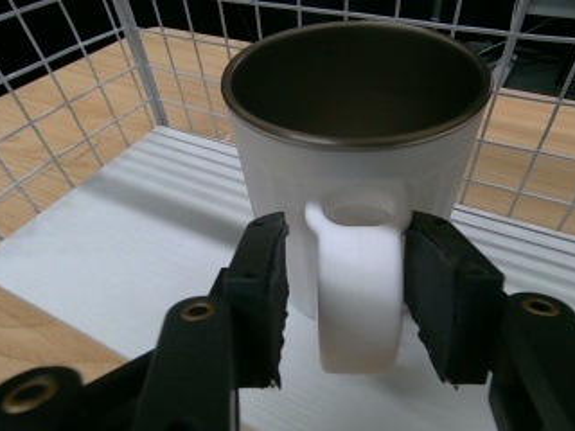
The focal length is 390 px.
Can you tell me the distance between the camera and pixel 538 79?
1.678 metres

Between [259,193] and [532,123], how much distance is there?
0.923ft

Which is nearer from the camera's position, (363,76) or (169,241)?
(363,76)

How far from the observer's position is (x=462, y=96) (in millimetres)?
136

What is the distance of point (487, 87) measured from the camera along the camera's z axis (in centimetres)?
11.5

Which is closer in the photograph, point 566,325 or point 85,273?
point 566,325

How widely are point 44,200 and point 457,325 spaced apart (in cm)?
29.3

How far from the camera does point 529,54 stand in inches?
69.39

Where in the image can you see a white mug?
(356, 142)

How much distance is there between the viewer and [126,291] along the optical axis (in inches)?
7.90

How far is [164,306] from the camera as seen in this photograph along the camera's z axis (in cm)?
19.3

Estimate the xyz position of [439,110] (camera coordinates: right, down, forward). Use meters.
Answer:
(0.061, -0.042, 0.153)

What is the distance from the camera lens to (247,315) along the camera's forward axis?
0.072 m

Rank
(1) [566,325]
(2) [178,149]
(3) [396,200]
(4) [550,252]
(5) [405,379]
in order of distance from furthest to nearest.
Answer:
1. (2) [178,149]
2. (4) [550,252]
3. (5) [405,379]
4. (3) [396,200]
5. (1) [566,325]

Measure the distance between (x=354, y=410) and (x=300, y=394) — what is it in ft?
0.073

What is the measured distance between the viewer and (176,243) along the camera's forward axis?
221 mm

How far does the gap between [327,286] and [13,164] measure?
328mm

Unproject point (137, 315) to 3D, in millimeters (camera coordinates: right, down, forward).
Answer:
(-71, 48, 191)
